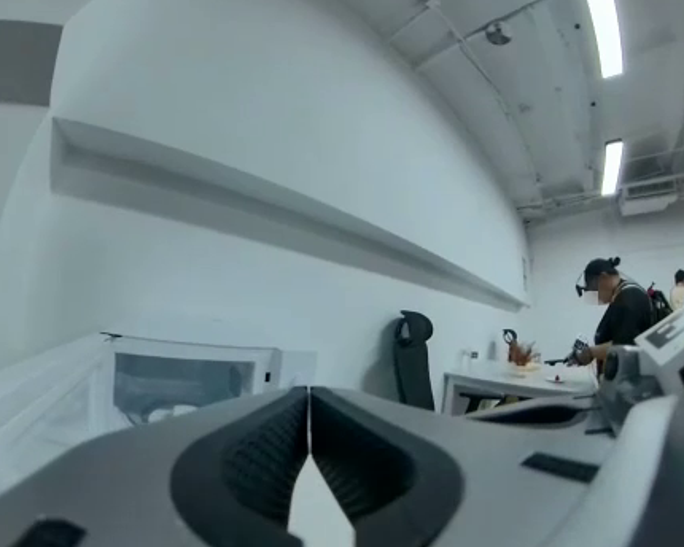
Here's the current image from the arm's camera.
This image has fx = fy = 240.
The microwave at [186, 387] is less than 20 cm from camera, true? (Y/N) Answer: N
Of point [207, 372] and point [438, 170], which one is farther from the camera? Answer: point [438, 170]
Which is closer to where the photo was taken from, point [156, 267] or point [476, 153]? Answer: point [156, 267]
I want to know how far point [201, 379] is from the camera. (in centimetres) Number only. Answer: 56.9
Tell me the distance from the camera to point [468, 228]. (in centimetres) Number only. Answer: 170.6
